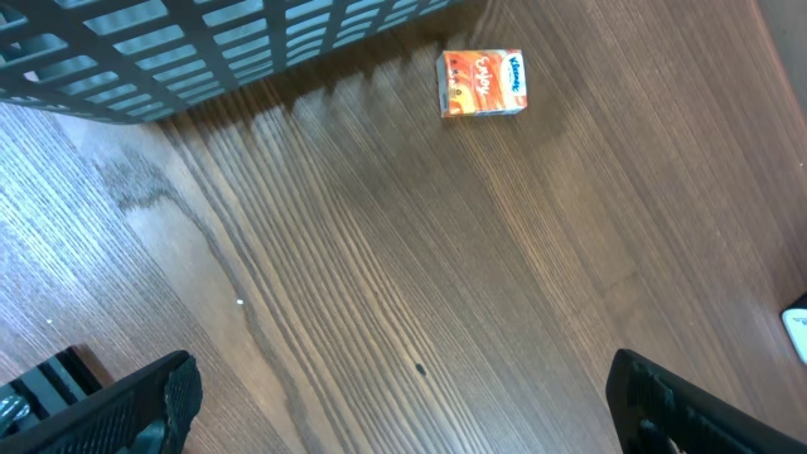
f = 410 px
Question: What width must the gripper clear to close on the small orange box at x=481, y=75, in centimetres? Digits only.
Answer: 5.3

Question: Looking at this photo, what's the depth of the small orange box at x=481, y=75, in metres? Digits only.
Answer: 0.344

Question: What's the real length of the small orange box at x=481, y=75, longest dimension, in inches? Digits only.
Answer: 3.0

